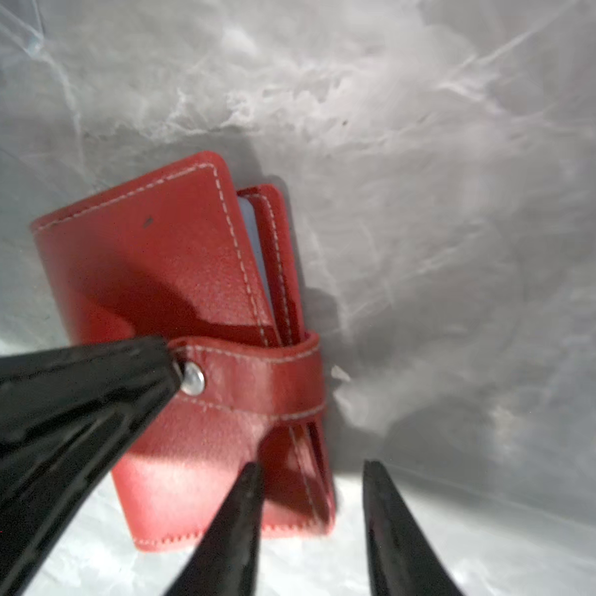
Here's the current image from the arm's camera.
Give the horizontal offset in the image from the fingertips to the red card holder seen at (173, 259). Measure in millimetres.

left: 35 millimeters

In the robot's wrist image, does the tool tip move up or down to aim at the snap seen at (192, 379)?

up

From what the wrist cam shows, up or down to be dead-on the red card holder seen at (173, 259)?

up

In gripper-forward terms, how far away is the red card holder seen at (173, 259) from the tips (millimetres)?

23 millimeters

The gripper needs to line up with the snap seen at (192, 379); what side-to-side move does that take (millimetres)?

left: 31 millimeters

